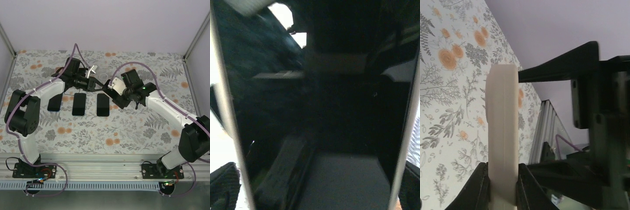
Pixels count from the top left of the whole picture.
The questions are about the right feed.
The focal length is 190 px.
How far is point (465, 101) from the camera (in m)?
0.355
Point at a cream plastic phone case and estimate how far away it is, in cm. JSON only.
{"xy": [502, 123], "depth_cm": 7.3}
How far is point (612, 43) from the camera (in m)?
0.577
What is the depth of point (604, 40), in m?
0.577
